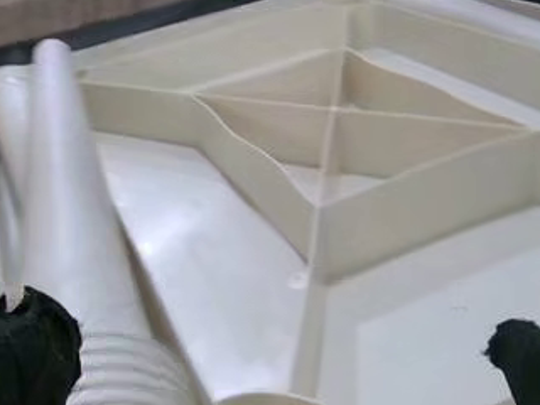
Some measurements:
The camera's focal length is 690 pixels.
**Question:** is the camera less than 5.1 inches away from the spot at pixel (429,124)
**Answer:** No.

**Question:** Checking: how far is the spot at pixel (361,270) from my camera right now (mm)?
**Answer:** 258 millimetres.

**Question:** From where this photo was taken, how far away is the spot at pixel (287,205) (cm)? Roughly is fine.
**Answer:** 29 centimetres.

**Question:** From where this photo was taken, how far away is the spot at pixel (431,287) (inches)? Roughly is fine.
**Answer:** 10 inches.

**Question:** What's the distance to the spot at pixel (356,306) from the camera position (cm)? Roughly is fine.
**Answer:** 24 centimetres.

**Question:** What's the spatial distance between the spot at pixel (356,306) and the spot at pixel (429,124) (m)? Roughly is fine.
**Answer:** 0.10 metres.

